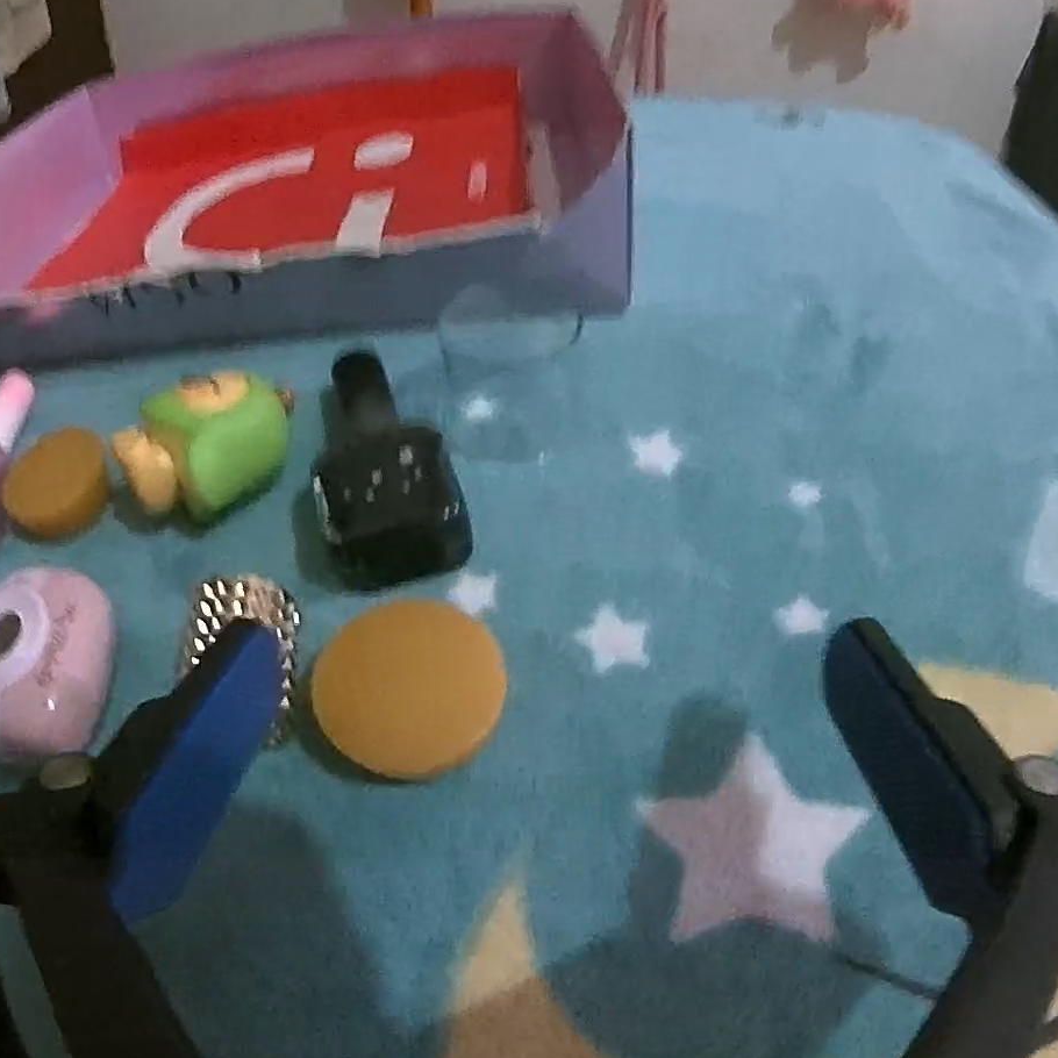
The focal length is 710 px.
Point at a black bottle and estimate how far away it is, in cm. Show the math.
Pixel: (387, 494)
Edges: (312, 485), (444, 448)
Size in pixels = √((444 − 312)² + (485 − 448)²) = 137 px
Actual size ≈ 3.3 cm
Distance = focal length × actual size / size in pixels = 710 × 3.3 / 137 = 17.1 cm
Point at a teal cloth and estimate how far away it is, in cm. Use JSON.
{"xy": [924, 421], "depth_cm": 19.5}
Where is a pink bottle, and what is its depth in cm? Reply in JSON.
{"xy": [33, 663], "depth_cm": 11.8}
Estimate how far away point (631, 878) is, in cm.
11.1
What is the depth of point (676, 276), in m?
0.26
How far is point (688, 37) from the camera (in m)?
1.10
